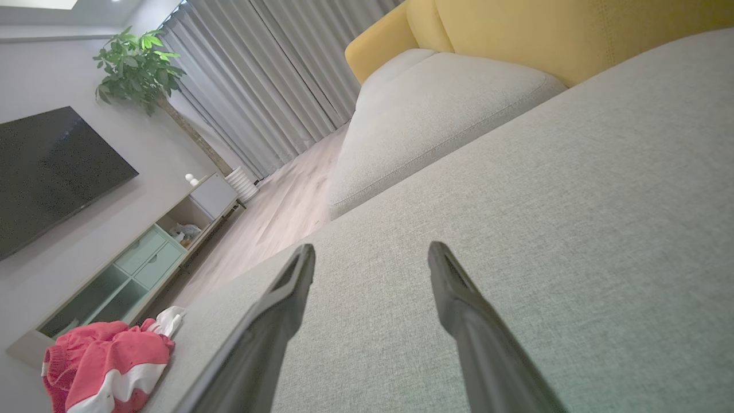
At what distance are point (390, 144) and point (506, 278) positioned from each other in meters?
0.509

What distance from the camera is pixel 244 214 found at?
288.0 cm

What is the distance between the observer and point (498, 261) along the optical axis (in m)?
0.205

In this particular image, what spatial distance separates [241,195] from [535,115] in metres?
3.353

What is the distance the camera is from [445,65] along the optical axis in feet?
3.097

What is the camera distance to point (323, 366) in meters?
0.226

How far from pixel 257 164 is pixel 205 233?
1.639 m

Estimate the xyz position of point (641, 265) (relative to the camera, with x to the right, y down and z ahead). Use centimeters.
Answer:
(15.3, 2.0, 15.2)

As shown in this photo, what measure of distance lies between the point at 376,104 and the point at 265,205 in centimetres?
182.9

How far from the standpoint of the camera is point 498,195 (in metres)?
0.259

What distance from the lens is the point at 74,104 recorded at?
7.405ft

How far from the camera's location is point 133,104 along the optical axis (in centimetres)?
277.7

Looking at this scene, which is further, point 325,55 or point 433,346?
point 325,55

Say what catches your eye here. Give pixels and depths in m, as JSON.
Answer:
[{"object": "TV cabinet", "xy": [132, 269], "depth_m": 1.848}, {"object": "garment", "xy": [103, 362], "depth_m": 0.359}]

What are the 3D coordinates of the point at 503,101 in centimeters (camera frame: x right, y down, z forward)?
(25.7, -24.1, 52.9)

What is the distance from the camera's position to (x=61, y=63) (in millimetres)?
2283

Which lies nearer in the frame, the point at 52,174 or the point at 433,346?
the point at 433,346
